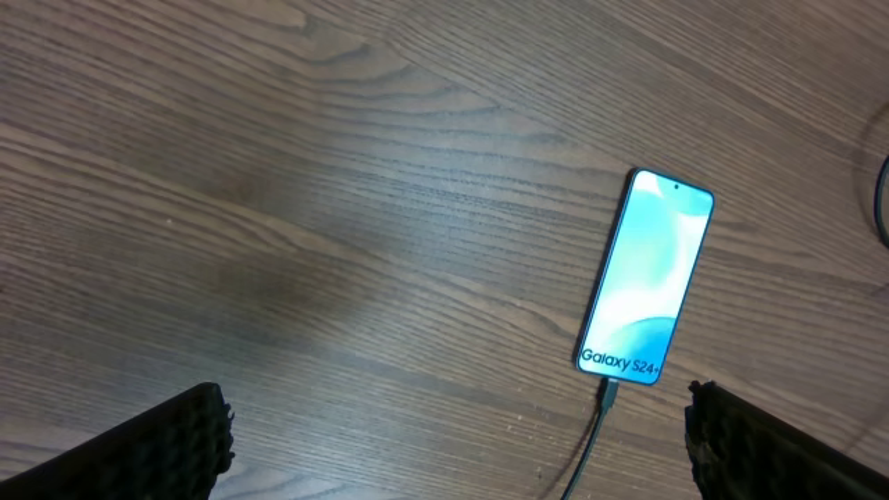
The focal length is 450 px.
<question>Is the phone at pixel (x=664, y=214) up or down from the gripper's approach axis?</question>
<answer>down</answer>
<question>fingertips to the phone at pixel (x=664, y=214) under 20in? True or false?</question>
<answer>true</answer>
